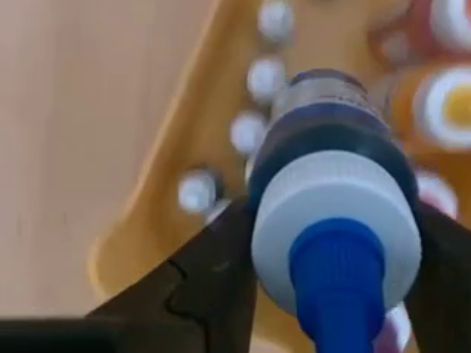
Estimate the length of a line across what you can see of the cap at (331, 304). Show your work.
Real size ≈ 1.2 cm
Endpoints: (296, 305), (382, 303)
Size in the image = sqrt((382 - 296)^2 + (305 - 303)^2) = 86 px
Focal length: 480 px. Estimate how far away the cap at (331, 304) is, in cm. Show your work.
Distance from the camera = focal length * real size / size in the image = 480 * 1.2 / 86 = 6.7 cm
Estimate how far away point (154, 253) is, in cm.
23.5
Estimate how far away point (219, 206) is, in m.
0.23
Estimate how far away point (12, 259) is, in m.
0.26
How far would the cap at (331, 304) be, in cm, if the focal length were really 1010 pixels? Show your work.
Distance from the camera = focal length * real size / size in the image = 1010 * 1.2 / 86 = 14.1 cm
